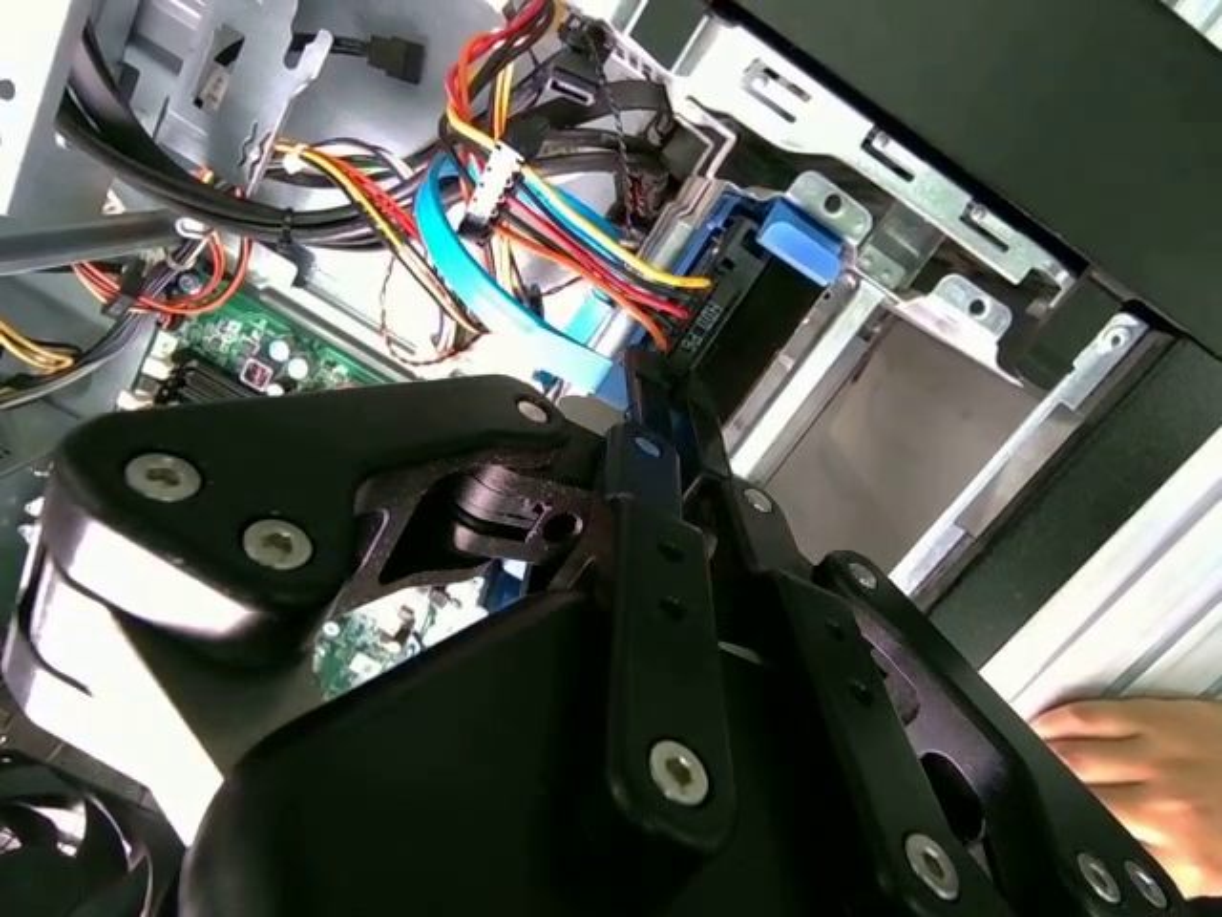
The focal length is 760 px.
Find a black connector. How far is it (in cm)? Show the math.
Location: (392, 56)
Opposite edges: (366, 49), (423, 66)
Apparent size = sqrt((423 - 366)^2 + (66 - 49)^2) = 59 px
Real size ≈ 2.1 cm
Depth = focal length * real size / apparent size = 760 * 2.1 / 59 = 27.1 cm
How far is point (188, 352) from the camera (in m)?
0.308
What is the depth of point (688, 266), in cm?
16.0
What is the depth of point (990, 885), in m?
0.068
